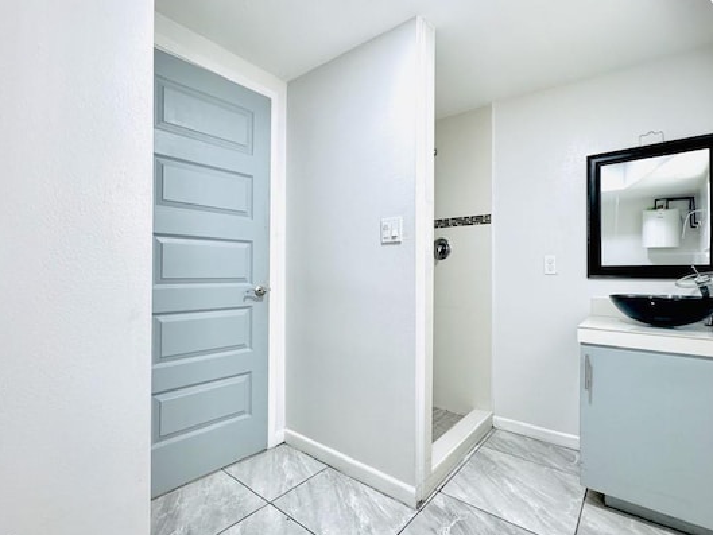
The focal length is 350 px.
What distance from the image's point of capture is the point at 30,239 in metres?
0.77

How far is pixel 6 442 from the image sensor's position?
0.75 meters

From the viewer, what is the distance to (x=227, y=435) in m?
1.87

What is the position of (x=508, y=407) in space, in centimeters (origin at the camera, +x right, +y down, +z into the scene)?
(102, 93, 225)

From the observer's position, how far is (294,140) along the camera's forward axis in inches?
82.7

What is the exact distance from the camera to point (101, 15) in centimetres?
88

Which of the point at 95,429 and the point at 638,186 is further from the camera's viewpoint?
the point at 638,186

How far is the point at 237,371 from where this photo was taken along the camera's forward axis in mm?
1927

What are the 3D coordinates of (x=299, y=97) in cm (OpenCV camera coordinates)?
(-33, -101, 209)

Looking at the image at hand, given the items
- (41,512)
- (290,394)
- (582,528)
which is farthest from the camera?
(290,394)

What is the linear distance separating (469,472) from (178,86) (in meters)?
2.43

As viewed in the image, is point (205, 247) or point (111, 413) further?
point (205, 247)

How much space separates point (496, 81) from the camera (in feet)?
6.82

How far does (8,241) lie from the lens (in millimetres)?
751

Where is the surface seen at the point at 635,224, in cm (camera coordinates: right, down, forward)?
(153, -23, 182)

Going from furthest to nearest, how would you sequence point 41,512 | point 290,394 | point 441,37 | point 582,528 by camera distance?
point 290,394, point 441,37, point 582,528, point 41,512

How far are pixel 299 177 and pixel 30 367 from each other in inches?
60.4

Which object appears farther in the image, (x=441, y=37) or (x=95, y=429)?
(x=441, y=37)

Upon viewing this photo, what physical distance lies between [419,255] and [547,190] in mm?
1153

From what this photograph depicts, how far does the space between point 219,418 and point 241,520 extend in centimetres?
53

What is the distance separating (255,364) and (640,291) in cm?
217

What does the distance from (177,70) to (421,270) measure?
4.94 feet

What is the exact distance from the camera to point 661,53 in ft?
5.67
